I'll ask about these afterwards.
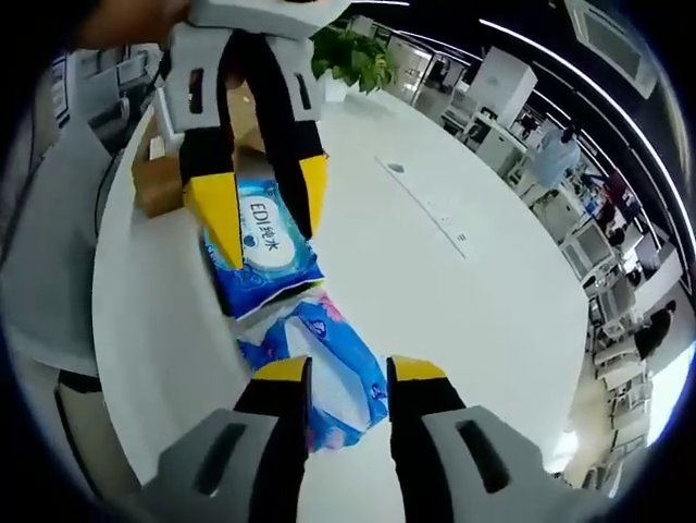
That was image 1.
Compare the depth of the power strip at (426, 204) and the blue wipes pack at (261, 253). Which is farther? The power strip
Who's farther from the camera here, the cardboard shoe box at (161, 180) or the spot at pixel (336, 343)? The cardboard shoe box at (161, 180)
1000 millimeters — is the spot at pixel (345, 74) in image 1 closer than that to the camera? Yes
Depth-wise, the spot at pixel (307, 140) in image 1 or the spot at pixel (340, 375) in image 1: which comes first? The spot at pixel (307, 140) in image 1
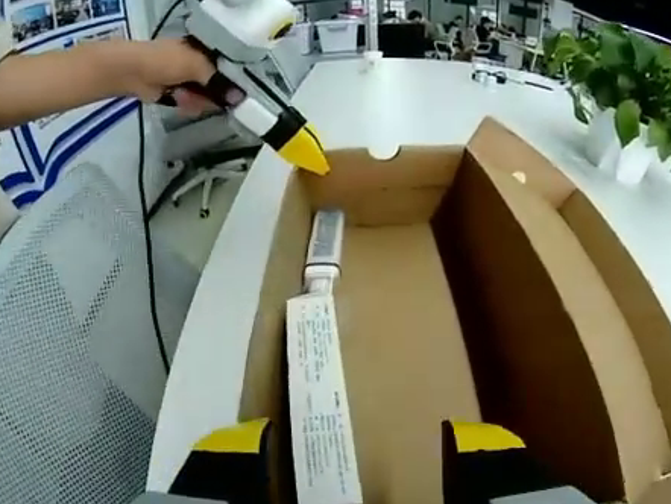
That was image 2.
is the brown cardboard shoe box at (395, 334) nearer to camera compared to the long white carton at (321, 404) No
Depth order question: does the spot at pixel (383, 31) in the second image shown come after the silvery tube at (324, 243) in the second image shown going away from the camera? Yes
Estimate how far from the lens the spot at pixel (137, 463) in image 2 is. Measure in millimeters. 180 millimeters
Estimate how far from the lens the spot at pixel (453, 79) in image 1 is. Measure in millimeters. 3900 millimeters
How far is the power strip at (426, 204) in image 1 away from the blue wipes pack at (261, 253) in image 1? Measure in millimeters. 335 millimeters
